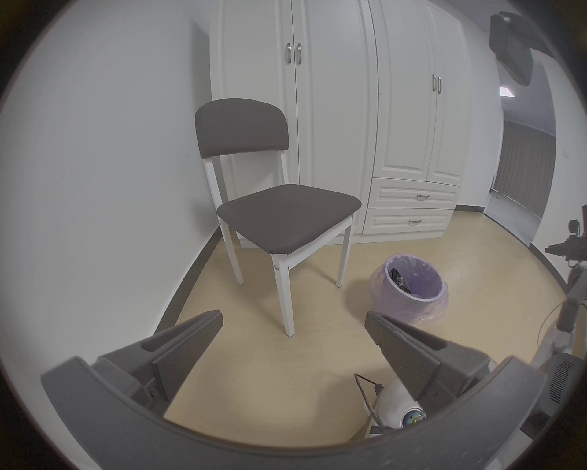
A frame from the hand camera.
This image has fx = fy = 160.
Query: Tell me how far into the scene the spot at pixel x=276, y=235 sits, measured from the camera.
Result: approx. 33.6 cm
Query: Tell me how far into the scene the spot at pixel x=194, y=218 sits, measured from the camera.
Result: approx. 82.4 cm
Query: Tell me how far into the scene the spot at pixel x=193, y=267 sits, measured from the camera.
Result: approx. 77.5 cm
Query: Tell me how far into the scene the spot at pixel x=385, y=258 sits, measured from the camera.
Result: approx. 89.2 cm
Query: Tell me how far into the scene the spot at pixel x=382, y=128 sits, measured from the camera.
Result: approx. 64.0 cm
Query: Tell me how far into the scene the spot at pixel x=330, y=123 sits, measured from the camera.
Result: approx. 64.1 cm
